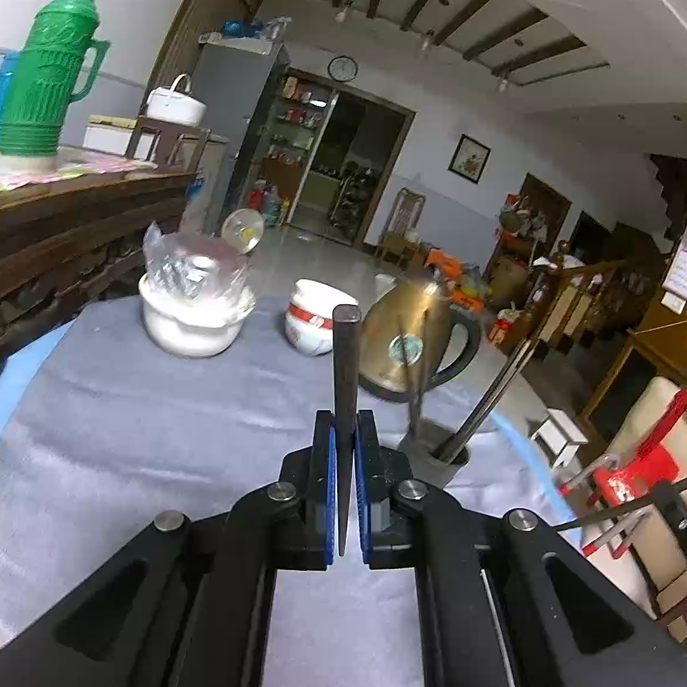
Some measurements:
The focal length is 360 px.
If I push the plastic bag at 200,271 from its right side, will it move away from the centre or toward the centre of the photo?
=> Away from the centre
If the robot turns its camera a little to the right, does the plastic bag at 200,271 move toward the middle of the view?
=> No
